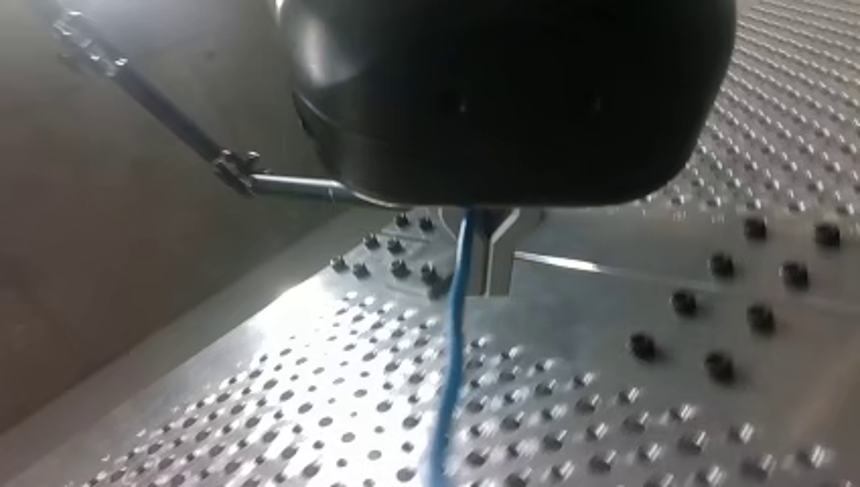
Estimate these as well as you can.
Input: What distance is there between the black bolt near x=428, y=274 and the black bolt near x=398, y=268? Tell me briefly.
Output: About 0.029 m.
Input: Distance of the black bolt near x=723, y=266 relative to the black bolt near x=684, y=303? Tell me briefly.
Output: Best guess: 0.029 m.
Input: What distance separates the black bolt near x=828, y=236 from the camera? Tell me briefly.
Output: Looks like 0.252 m.
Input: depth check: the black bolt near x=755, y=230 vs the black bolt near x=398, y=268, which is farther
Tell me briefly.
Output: The black bolt near x=398, y=268 lies farther out.
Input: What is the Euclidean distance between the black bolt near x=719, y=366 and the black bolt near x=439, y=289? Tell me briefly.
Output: My estimate is 0.159 m.
